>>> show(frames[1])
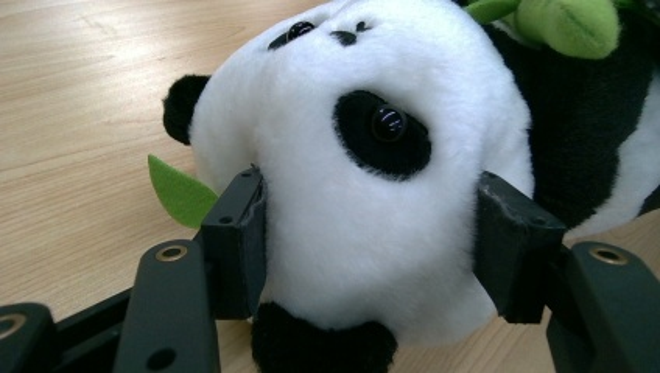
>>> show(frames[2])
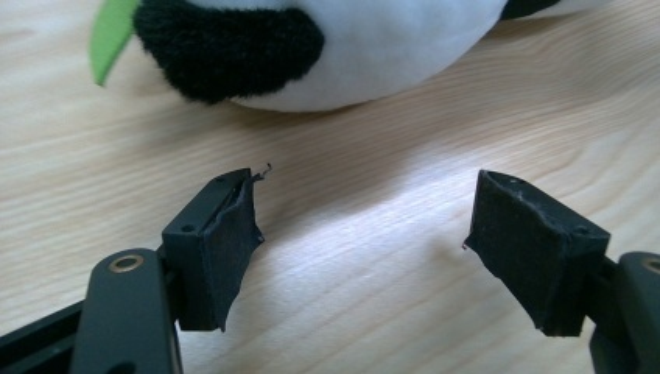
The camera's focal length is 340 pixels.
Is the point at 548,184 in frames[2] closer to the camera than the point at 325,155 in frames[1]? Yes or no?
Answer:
No
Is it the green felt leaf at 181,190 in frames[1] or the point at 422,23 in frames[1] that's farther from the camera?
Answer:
The green felt leaf at 181,190 in frames[1]
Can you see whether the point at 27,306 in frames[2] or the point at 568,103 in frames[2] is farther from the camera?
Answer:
The point at 568,103 in frames[2]
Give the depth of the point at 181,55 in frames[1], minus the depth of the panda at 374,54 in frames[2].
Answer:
14.9 centimeters
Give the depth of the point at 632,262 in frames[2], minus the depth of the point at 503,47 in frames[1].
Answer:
-5.2 centimeters
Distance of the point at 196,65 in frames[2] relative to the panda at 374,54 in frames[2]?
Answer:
4.2 centimeters
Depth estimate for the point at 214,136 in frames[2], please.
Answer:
12.6 centimeters
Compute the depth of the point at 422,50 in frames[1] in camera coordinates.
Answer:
9.9 centimeters
